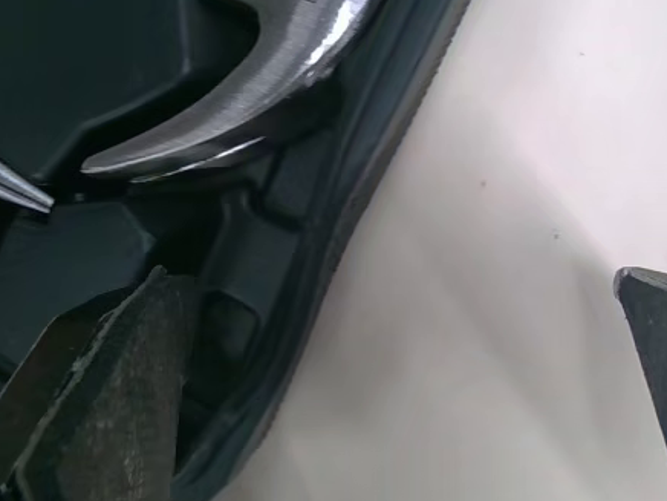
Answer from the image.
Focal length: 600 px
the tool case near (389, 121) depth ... 11 centimetres.
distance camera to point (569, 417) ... 11 centimetres.
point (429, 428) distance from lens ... 12 centimetres.
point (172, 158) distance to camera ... 11 centimetres.
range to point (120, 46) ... 12 centimetres.
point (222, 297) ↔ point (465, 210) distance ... 5 centimetres.
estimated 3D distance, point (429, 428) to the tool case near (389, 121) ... 6 centimetres.
